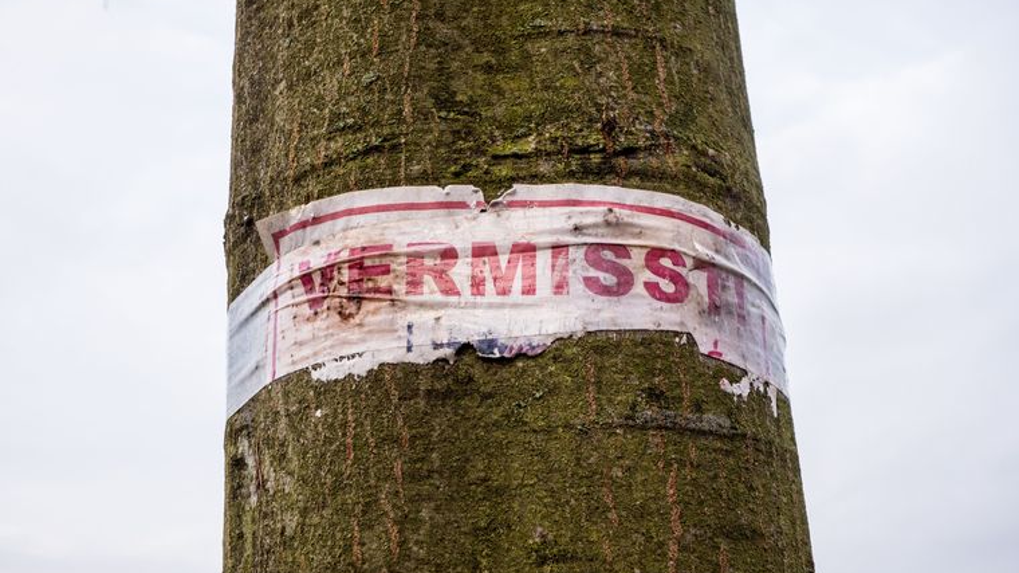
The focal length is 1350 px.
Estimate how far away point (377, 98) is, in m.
0.694
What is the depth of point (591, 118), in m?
0.681
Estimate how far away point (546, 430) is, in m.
0.637
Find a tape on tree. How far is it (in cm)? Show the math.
Position in the image: (495, 279)
Endpoints: (228, 310), (770, 267)
Apparent span = √((770 − 228)² + (310 − 267)²) = 544 px
Real span ≈ 27.0 cm
Depth = focal length × real span ÷ apparent span = 1350 × 27.0 ÷ 544 = 67.0 cm
